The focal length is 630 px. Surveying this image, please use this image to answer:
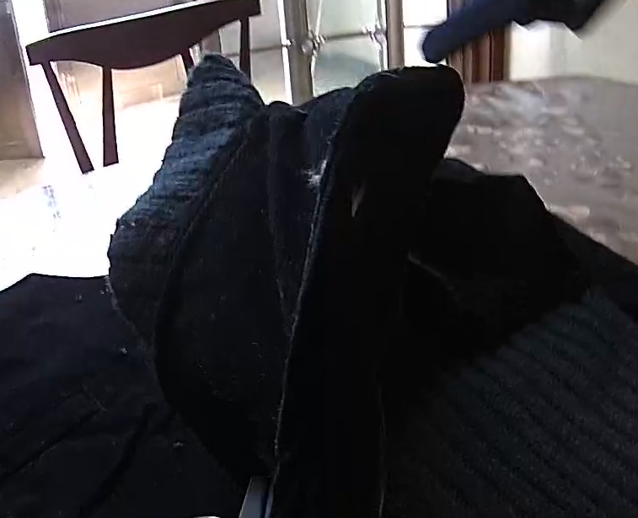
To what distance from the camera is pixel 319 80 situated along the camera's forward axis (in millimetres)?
2634

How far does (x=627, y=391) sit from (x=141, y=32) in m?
1.149

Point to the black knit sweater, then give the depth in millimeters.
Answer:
[595, 420], 273 millimeters

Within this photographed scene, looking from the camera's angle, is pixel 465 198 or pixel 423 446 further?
pixel 465 198

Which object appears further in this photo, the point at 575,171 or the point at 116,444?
the point at 575,171

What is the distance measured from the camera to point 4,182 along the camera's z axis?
9.042 ft

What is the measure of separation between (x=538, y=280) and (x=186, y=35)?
3.450 feet

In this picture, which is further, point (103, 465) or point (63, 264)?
point (63, 264)

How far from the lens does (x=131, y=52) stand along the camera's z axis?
3.893 feet

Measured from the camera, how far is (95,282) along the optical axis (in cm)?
43.1

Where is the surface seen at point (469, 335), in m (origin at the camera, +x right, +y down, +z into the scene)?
(0.082, 0.040, 0.334)

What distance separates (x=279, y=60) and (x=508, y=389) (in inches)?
93.69

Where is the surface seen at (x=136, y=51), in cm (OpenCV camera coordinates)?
(-36.1, -42.6, 118.9)

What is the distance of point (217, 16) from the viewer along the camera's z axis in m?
1.221

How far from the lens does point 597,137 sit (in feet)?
2.190

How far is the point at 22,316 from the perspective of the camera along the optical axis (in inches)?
15.56

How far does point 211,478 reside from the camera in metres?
0.259

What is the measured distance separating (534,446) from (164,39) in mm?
1155
